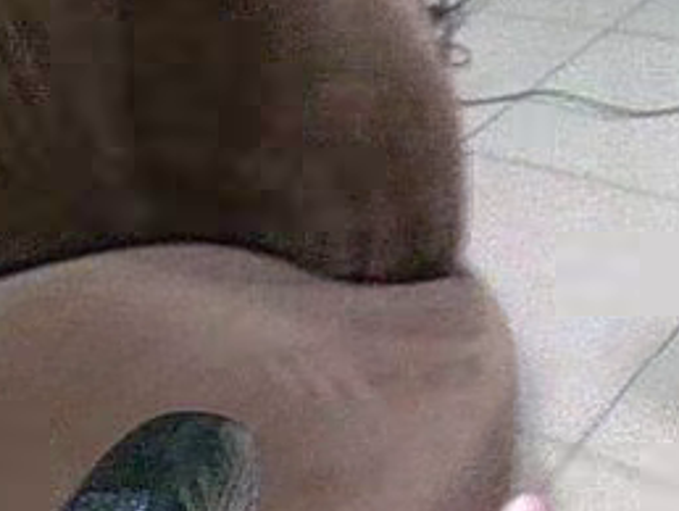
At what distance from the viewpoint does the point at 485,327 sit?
34.21 inches

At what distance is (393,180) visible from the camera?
87.0cm

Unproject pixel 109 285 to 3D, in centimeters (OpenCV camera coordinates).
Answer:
(-20.1, 2.8, 94.9)

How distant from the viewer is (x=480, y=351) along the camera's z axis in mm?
841

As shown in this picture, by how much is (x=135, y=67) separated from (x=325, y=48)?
0.651 feet

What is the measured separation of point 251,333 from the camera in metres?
0.85

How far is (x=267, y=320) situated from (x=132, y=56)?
273 millimetres

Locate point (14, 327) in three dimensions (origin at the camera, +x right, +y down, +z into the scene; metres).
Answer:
(-0.270, 0.062, 0.905)

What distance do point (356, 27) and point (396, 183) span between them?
0.12m

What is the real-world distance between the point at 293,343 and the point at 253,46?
248mm

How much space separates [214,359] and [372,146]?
0.21 meters

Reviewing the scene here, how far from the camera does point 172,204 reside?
3.323 ft

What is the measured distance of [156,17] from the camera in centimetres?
94.6

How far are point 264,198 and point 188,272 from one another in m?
0.09

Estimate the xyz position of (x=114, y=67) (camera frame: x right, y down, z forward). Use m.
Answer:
(-0.197, -0.163, 0.970)

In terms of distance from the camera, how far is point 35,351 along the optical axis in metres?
0.86

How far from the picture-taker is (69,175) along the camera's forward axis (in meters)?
1.00

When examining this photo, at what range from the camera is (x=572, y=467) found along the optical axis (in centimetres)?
118.9
